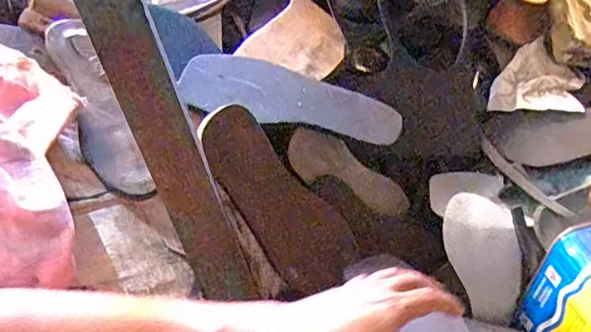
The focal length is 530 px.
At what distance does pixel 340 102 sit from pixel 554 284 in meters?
0.31

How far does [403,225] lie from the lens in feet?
2.15

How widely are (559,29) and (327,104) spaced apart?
353mm

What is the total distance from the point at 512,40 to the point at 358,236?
345mm

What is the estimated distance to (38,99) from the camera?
506 millimetres

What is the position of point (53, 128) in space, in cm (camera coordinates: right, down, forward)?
(-22.1, -3.4, 48.4)

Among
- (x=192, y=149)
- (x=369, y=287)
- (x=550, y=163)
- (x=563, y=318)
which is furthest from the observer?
(x=550, y=163)

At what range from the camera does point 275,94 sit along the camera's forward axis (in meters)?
0.60

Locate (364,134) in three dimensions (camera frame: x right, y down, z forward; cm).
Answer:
(8.0, -3.7, 61.3)

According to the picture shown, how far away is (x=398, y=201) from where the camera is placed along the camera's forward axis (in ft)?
2.16

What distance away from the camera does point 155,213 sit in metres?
0.51

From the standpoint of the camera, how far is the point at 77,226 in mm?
475

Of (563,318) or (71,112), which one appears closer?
(71,112)

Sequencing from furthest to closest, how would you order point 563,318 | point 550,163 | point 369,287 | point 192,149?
point 550,163, point 563,318, point 192,149, point 369,287

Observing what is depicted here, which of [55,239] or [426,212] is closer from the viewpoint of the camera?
[55,239]

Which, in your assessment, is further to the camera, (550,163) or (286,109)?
(550,163)

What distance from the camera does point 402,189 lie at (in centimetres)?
66.2

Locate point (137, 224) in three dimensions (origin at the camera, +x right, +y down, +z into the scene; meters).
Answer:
(-0.150, 0.055, 0.503)

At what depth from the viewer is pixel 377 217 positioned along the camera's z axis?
0.65m

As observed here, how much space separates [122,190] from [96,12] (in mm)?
348

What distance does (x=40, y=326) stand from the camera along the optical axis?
0.32m

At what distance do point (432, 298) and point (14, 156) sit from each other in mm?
373

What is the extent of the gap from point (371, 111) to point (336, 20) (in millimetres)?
144
